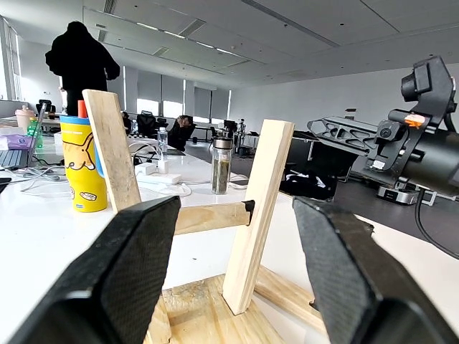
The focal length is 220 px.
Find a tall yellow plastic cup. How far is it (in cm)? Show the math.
Pixel: (88, 188)
Opposite edges: (71, 117), (93, 211)
Apparent size = sqrt((93 - 71)^2 + (211 - 117)^2) = 97 px
Physical size ≈ 20.5 cm
Distance from the camera = focal length * physical size / apparent size = 220 * 20.5 / 97 = 46.5 cm
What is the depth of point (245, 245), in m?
0.24
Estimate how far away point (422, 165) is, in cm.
18.2
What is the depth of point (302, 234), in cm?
9.0
